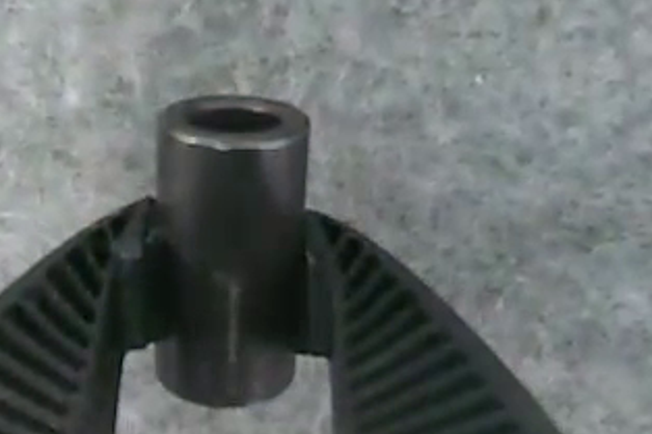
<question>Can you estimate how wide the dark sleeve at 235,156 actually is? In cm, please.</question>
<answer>Just about 1.7 cm.</answer>
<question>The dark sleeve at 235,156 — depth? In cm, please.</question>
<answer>Maybe 11.3 cm.</answer>
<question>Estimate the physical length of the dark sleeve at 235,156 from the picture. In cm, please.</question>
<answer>4.0 cm.</answer>
